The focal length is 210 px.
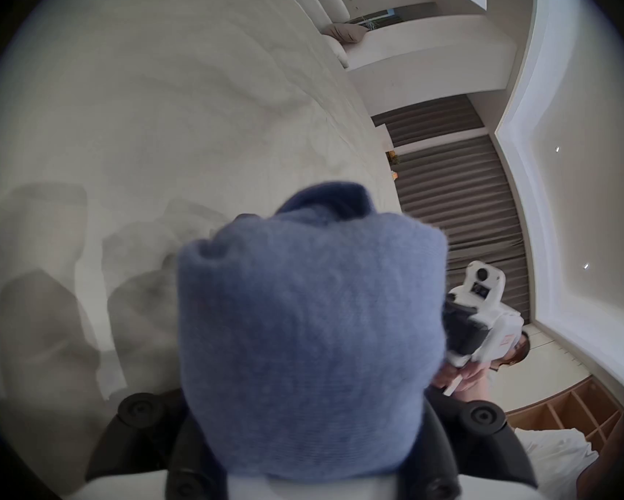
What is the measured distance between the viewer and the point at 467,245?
8.830 ft

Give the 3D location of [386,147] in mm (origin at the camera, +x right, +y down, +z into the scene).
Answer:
(819, -1124, 1999)

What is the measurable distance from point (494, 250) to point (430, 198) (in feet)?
4.577

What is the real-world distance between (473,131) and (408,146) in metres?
1.285

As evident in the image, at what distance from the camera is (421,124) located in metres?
2.939

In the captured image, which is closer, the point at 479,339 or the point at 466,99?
the point at 479,339

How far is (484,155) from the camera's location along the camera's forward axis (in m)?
2.430

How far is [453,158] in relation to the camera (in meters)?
2.728

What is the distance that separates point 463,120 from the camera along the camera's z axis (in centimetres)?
253.2

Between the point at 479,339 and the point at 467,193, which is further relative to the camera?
the point at 467,193

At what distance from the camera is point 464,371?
19.3 cm

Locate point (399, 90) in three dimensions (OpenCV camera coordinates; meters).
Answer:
(0.937, -1.726, 1.656)

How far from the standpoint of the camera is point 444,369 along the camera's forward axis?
0.208m

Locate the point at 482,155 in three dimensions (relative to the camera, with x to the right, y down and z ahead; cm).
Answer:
(287.8, -159.7, 244.9)

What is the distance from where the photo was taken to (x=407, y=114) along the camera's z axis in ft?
10.008

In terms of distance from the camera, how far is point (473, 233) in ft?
8.663

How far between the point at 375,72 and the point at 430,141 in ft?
6.756

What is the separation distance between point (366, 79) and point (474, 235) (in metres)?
2.759

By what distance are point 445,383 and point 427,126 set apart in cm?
406.0

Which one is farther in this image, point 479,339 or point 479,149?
point 479,149

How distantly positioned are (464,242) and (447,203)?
2.277 ft
